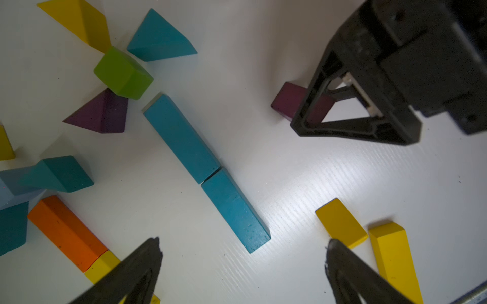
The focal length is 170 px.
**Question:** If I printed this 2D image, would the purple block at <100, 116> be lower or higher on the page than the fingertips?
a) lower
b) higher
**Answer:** b) higher

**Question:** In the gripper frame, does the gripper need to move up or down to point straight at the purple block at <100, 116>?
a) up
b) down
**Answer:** a) up

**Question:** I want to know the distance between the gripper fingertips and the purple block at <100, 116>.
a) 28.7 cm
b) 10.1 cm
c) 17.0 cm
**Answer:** c) 17.0 cm

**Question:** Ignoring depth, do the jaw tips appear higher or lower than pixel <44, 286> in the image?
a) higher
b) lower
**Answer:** a) higher

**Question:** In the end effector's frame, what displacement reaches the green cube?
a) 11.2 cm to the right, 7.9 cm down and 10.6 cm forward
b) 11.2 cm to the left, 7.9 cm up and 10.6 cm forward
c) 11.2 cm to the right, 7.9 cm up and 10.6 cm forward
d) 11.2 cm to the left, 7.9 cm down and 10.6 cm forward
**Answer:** b) 11.2 cm to the left, 7.9 cm up and 10.6 cm forward

